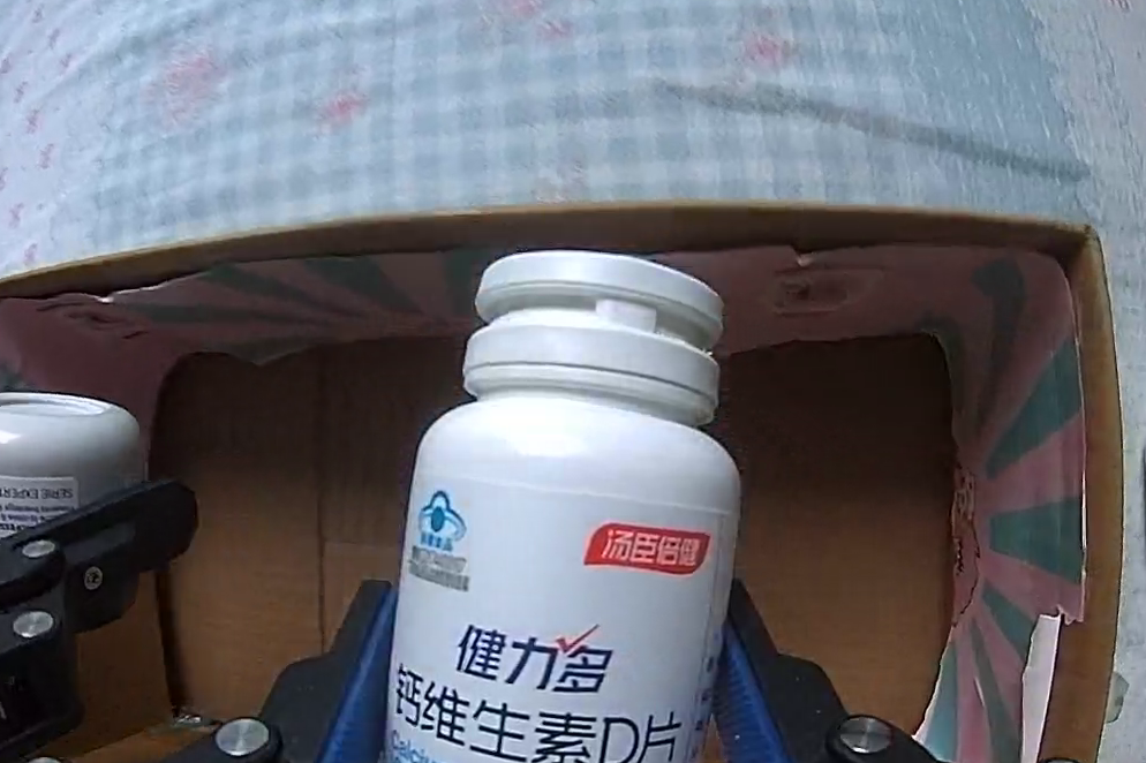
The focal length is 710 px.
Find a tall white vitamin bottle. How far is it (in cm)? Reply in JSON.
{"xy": [574, 504], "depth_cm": 8.3}
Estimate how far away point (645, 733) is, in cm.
8.4
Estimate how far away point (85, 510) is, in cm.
11.7
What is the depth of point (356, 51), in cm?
25.2
